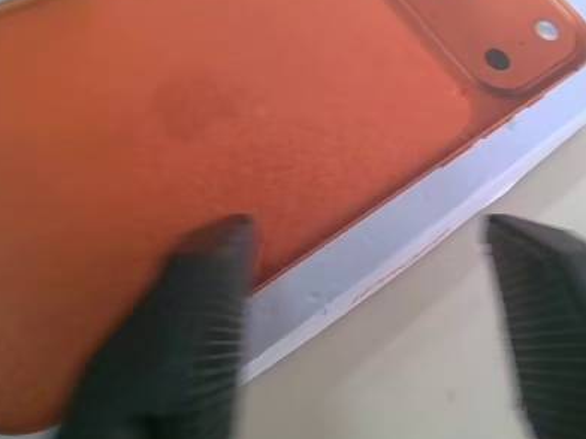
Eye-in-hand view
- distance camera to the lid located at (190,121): 0.120 m.
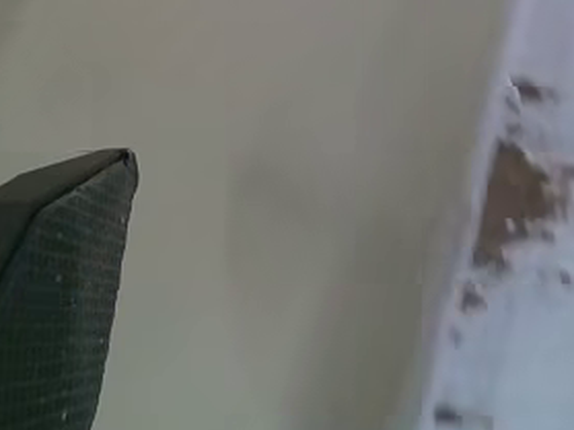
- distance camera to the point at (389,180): 0.142 m.
